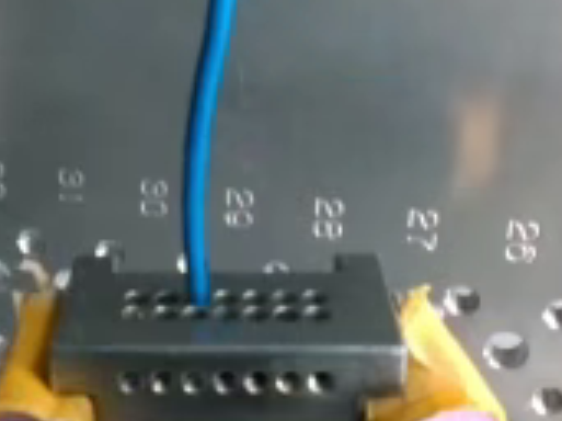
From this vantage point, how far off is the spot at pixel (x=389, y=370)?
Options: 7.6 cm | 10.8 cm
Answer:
10.8 cm
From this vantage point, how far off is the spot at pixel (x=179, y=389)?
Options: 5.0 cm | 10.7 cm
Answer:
10.7 cm
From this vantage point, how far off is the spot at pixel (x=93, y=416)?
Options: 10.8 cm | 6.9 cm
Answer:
10.8 cm
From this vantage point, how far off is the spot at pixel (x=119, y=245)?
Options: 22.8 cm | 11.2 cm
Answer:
22.8 cm
